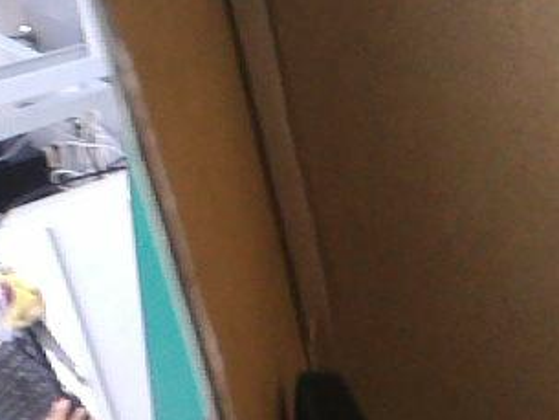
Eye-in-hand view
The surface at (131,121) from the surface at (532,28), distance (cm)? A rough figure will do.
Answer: 8 cm
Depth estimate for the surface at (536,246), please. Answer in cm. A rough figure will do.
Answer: 15 cm
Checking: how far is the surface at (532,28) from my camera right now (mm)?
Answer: 134 mm
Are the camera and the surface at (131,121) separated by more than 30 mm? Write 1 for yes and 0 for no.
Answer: 1
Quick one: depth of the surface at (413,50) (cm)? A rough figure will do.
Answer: 14 cm
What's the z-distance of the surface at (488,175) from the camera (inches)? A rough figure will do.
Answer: 6 in
